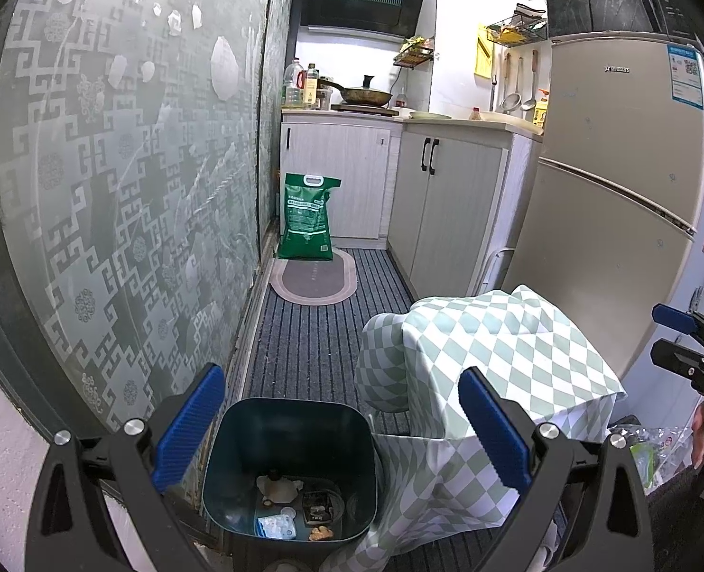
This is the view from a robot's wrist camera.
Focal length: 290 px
**Estimate how far from the lens the spot at (350, 361) is. Measure in centimetres. A rough figure will do. Just the number.**
87

**If you measured straight from the bin at (290, 469) to the spot at (105, 231) with a ruler, what would you get? Measure in centimetres. A rough figure will do. Just the number.**
54

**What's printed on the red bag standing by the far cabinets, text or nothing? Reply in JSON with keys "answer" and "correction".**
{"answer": "it has white printed text", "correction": "the bag is green, not red"}

**Report the depth value at the bin at (290, 469). Measure in centimetres. A rough figure will do. Just the number.**
50

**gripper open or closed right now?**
Open, jaws wide apart

**What's the camera depth reading for the spot at (495, 375)? Measure in centimetres. A rough figure will do. Just the number.**
28

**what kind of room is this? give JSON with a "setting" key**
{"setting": "narrow kitchen"}

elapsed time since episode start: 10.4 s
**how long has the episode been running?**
10.4 s

